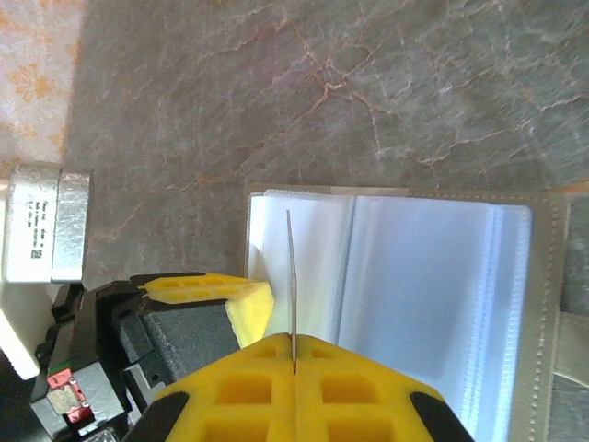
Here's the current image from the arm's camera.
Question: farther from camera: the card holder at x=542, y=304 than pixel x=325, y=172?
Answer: no

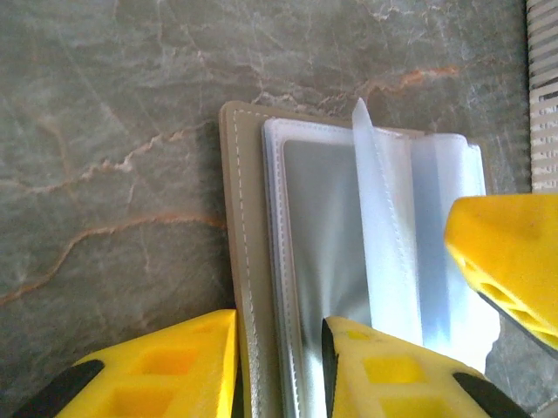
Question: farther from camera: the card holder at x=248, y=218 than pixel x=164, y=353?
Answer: yes

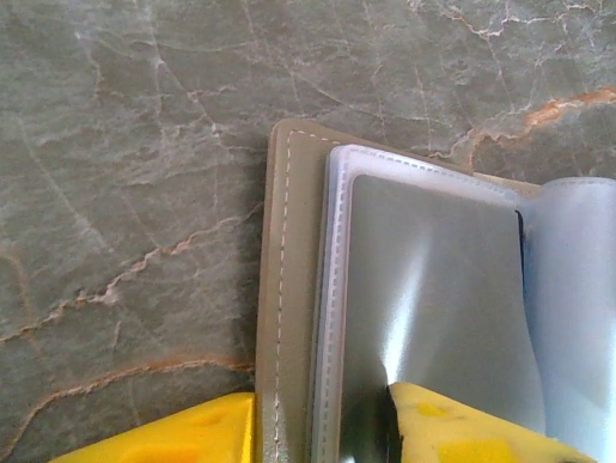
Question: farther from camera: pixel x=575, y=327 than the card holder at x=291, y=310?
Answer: yes

